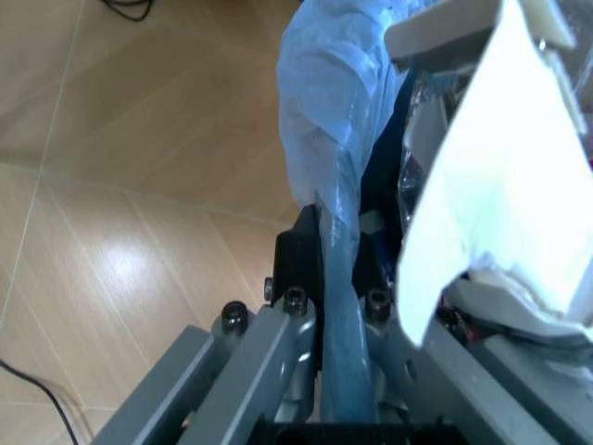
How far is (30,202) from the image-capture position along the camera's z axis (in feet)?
2.44

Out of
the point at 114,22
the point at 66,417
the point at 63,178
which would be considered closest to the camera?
the point at 66,417

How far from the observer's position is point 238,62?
938mm

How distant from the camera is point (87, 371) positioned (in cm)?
71.2

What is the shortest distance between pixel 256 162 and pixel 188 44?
336mm

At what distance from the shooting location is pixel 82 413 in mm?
694

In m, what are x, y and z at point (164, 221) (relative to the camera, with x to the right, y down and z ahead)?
(-0.352, -0.005, 0.814)

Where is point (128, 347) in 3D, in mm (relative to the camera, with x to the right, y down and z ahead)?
(-411, 227, 742)

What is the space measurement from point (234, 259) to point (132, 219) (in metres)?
0.28

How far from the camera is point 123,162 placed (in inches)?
31.96

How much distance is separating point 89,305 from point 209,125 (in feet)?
1.53

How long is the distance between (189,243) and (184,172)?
0.15 metres

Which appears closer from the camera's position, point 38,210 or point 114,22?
point 38,210

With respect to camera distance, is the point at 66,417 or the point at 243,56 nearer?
the point at 66,417

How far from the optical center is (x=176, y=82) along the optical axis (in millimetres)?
882

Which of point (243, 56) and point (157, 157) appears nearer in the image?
point (157, 157)

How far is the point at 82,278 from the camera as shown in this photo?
0.74 meters

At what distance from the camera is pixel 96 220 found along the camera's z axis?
77.3 centimetres

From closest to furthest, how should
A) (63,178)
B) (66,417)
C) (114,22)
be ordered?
(66,417) → (63,178) → (114,22)

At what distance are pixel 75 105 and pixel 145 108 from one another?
0.17 meters

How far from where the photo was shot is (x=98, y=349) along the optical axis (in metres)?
0.72

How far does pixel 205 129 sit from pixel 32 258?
48.1 cm

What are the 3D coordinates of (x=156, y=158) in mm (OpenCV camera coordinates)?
(-385, -135, 836)
